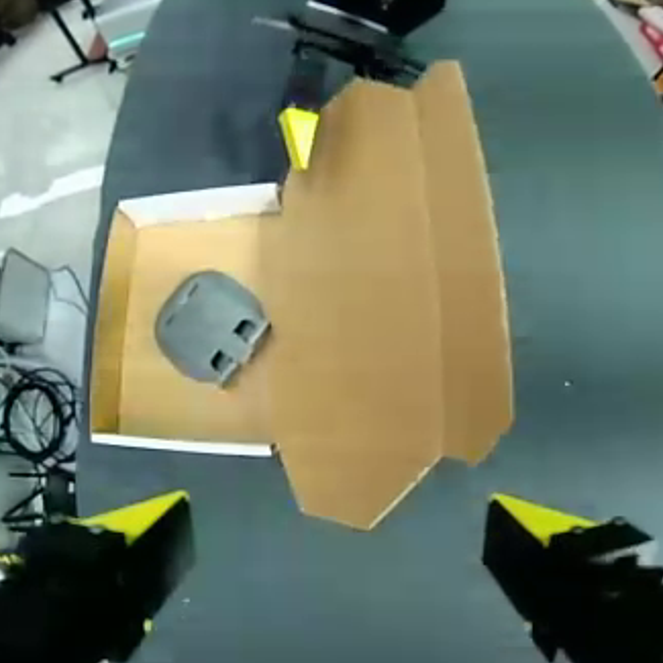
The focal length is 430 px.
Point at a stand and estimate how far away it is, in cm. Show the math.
Position in the image: (215, 321)
Edge pixels: (176, 369), (242, 286)
Size in pixels = √((242 − 176)² + (369 − 286)²) = 106 px
Physical size ≈ 8.4 cm
Depth = focal length × physical size ÷ size in pixels = 430 × 8.4 ÷ 106 = 34.1 cm
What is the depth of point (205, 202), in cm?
33.5
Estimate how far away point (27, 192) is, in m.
1.287
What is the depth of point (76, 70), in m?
1.416
